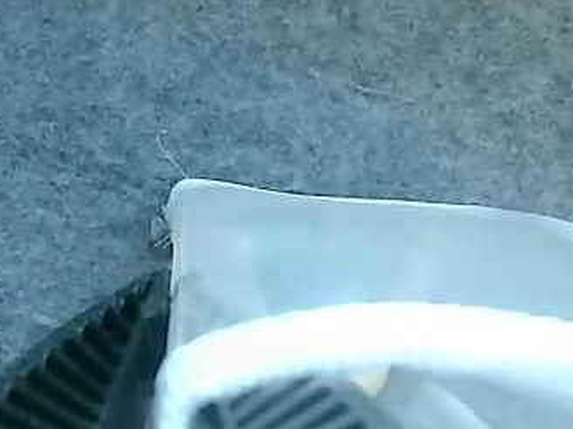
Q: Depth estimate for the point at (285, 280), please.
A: 216 mm
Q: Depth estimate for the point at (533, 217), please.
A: 256 mm
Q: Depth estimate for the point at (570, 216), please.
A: 263 mm
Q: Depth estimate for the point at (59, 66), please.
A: 227 mm
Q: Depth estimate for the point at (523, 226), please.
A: 254 mm
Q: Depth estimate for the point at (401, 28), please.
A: 250 mm
